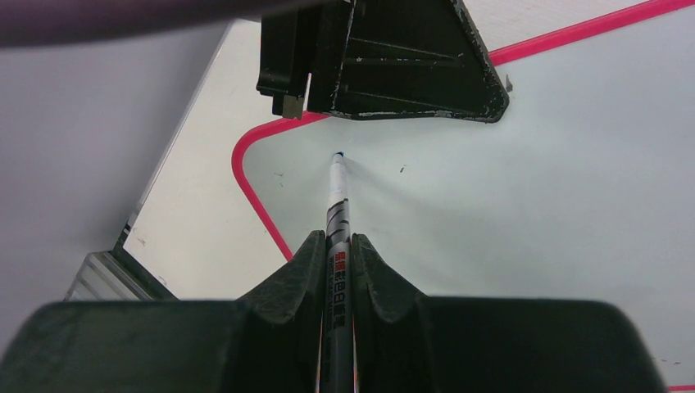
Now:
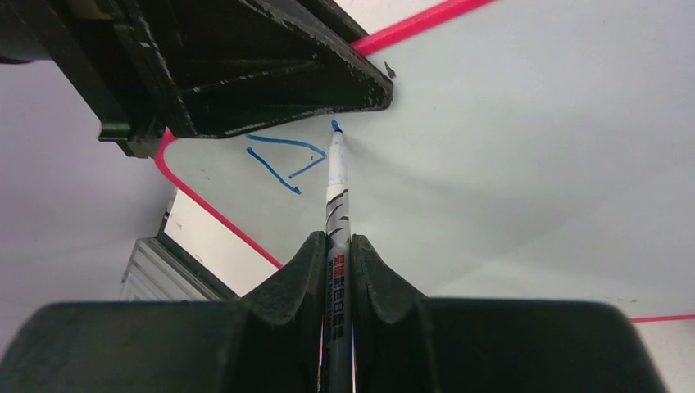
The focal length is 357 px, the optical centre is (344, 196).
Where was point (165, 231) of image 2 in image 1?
[124, 246]
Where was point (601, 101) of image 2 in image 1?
out of view
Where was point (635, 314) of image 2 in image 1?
hidden
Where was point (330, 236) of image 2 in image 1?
on the gripper
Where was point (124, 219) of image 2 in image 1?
[76, 230]
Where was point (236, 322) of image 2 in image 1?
on the gripper
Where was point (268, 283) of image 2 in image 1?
on the gripper
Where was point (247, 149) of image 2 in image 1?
moved
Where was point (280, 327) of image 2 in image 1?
on the gripper
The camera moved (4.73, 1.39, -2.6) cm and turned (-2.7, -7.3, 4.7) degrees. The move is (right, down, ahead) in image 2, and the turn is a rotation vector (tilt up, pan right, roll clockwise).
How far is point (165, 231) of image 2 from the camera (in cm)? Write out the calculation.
Match in image 1: (124, 246)
Lens distortion: small
With the camera's turn undone = (124, 246) rotated by (2.7, 7.3, -4.7) degrees = (187, 241)
Shift in x = 187 − 165 = 22 px
Pixels from centre = 187 − 344 = -157 px
Depth = (focal length × move right − pixels from centre × move ahead) ÷ shift = (357 × 4.73 − (-157) × (-2.6)) ÷ 22 = (1688.61 − 408.2) ÷ 22 = 1280.41 ÷ 22 = 58.2 cm
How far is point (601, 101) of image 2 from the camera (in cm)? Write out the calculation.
Match in image 1: out of view, so can't triangulate
Depth ≈ 14.5 cm
